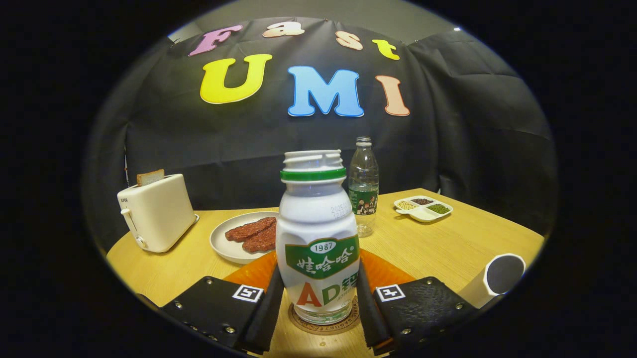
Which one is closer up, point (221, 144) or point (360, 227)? Point (360, 227)
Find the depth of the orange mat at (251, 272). 8.6 cm
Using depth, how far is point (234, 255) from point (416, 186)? 88.0 cm
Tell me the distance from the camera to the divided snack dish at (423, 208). 38.7 cm
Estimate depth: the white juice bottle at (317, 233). 8.0 cm
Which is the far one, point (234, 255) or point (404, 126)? Point (404, 126)
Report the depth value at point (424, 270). 16.5 cm
